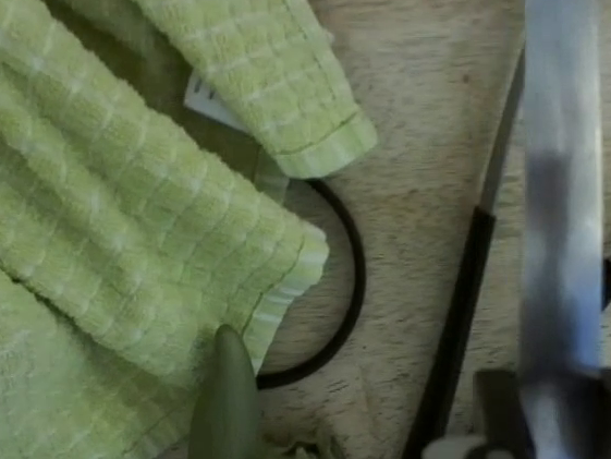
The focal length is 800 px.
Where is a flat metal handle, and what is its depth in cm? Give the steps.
Position in the image: (563, 153)
Edge pixels: (524, 240), (602, 240)
Size in the image = 602 - 524 = 78 px
Physical size: about 1.6 cm
Distance = focal length * physical size / size in the image = 800 * 1.6 / 78 = 16.4 cm
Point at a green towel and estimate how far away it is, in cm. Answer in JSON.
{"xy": [66, 209], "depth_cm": 23.5}
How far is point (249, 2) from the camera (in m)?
0.23
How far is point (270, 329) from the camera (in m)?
0.29
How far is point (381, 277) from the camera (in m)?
0.30
